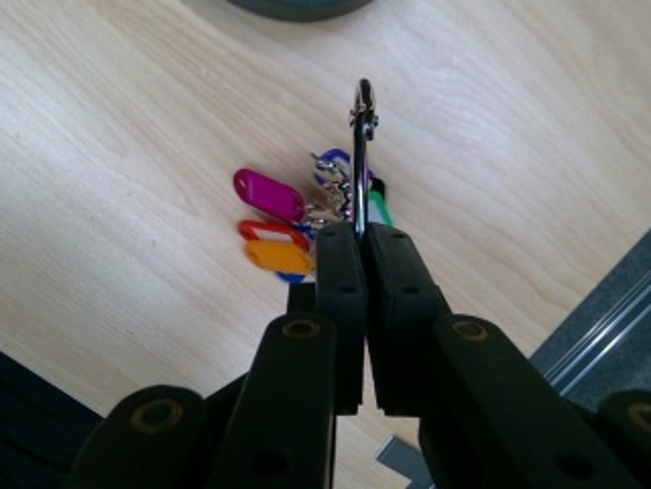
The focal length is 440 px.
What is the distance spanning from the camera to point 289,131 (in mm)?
249

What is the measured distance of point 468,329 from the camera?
74mm

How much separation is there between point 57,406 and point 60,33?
21.1 centimetres

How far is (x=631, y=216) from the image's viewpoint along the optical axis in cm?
29.0

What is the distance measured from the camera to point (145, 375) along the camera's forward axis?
0.266 m

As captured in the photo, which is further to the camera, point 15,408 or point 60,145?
point 15,408

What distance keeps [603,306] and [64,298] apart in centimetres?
115.1

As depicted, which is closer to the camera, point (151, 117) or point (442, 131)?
point (151, 117)

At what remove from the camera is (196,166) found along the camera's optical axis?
246mm

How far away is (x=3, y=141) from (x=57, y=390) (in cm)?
14.5

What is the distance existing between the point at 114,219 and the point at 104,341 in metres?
0.073

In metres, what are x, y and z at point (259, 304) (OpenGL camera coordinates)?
(-0.040, -0.036, -0.267)

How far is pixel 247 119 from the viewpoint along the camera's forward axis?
0.244 m

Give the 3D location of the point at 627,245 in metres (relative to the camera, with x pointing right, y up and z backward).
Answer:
(0.201, -0.001, -0.294)

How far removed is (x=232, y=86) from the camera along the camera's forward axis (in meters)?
0.240

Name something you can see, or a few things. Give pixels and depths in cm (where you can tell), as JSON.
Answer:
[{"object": "coloured tags", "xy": [275, 227], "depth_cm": 25.2}, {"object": "metal key ring", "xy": [361, 153]}]

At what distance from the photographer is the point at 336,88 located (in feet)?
0.813

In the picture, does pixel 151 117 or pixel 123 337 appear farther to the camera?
pixel 123 337
